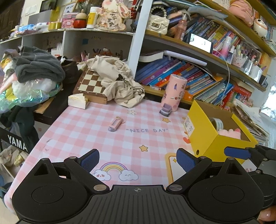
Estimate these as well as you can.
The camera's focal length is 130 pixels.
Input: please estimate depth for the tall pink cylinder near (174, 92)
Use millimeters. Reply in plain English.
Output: The range from the camera to the tall pink cylinder near (174, 92) is 544 mm.
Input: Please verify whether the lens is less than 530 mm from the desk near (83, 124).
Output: Yes.
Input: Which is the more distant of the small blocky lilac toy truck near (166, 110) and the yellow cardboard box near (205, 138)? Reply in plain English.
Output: For the small blocky lilac toy truck near (166, 110) versus the yellow cardboard box near (205, 138), the deeper object is the small blocky lilac toy truck.
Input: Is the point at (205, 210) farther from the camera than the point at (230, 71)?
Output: No.
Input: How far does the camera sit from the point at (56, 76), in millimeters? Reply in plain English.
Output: The z-distance from the camera to the point at (56, 76) is 399 mm.
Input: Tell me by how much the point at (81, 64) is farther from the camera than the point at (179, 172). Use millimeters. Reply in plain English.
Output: The point at (81, 64) is farther from the camera than the point at (179, 172) by 321 mm.
